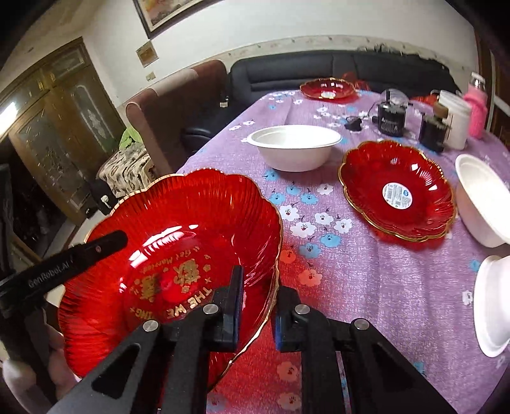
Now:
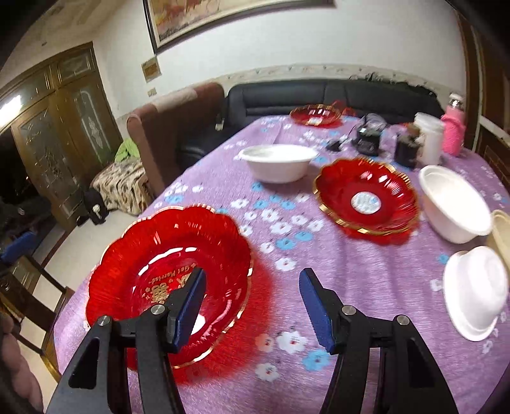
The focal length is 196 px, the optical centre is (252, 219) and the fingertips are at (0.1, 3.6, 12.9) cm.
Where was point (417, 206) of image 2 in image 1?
[453, 204]
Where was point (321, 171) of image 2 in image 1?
[346, 157]
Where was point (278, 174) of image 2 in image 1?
[295, 162]
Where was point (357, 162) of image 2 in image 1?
[385, 146]
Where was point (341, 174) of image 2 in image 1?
[368, 160]
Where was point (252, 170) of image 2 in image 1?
[265, 157]
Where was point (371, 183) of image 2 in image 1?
[401, 172]
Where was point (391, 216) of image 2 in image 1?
[425, 214]
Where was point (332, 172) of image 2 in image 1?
[358, 158]
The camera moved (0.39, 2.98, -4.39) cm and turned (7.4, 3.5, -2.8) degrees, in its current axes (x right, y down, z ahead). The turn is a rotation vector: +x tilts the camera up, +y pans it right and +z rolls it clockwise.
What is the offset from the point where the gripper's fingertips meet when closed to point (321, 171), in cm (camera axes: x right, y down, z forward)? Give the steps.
Same point in image 1: (346, 157)
Lens distortion: too large to triangulate
Depth by eye ≈ 28.3 cm
Right of the camera ≈ 10.8 cm
Down from the camera ≈ -7.5 cm
From the fingertips = (right, down, depth) - fingertips = (10.8, -7.5, 28.3) - (0.1, 3.6, 12.9) = (10.7, -11.1, 15.4) cm
Between the fingers? no
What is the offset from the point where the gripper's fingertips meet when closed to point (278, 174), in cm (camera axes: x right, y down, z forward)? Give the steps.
Same point in image 1: (295, 162)
Lens distortion: too large to triangulate
Depth by eye ≈ 28.4 cm
Right of the camera ≈ 3.9 cm
Down from the camera ≈ -6.6 cm
From the fingertips = (right, down, depth) - fingertips = (3.9, -6.6, 28.4) - (0.1, 3.6, 12.9) = (3.8, -10.2, 15.5) cm
Between the fingers? no
